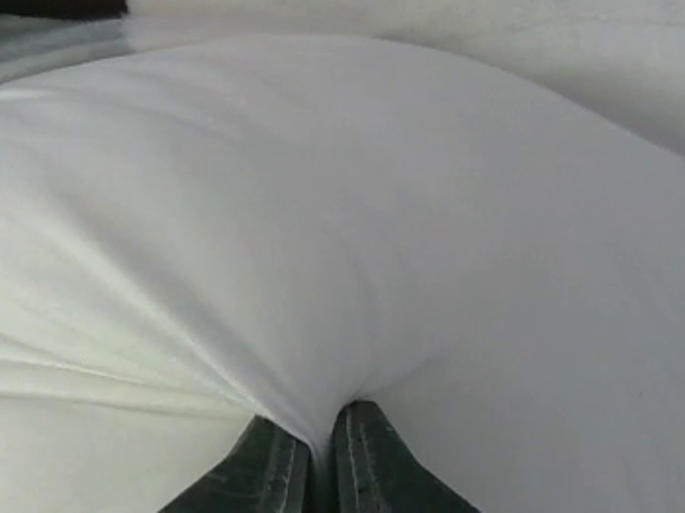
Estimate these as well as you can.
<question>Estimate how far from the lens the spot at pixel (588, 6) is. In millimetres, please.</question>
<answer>320</answer>
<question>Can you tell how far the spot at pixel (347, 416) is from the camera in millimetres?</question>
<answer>123</answer>
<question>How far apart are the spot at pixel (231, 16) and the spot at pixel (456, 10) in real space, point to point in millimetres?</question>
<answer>146</answer>
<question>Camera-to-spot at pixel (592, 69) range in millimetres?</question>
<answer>320</answer>
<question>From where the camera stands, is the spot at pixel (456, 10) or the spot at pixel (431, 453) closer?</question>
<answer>spot at pixel (431, 453)</answer>
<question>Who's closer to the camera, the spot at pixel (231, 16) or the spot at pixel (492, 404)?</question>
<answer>spot at pixel (492, 404)</answer>
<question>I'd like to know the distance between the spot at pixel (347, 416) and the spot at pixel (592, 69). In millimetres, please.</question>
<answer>244</answer>
